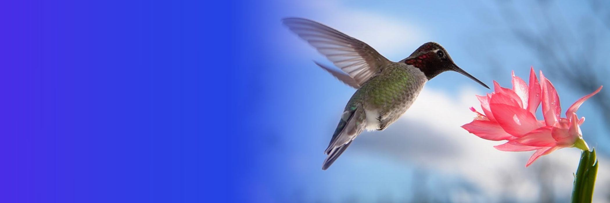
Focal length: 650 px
1. What's the z-distance of the hovering hummingbird at 372,80 from the camera?
Depth: 37.5 centimetres.
2. Say whether the surface at 369,103 is located less than 63 centimetres from the camera that shot this.
yes
3. Give the 3D distance separating the surface at 566,140 and the hovering hummingbird at 372,80.
It comes to 13.7 centimetres.
4. Estimate the true distance between the surface at 369,103 and the surface at 418,74.
About 3.3 centimetres, straight-line.
5. Find the depth of the surface at 418,74.
Estimated at 34.4 centimetres.
6. Checking: how far is the surface at 566,140 from my camera right now?
The surface at 566,140 sits about 25.7 centimetres away.
